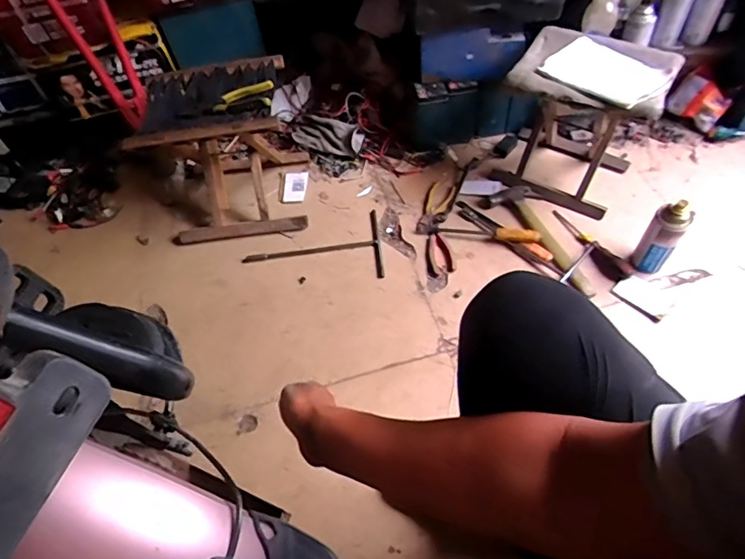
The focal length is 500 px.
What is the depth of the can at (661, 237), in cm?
98.9
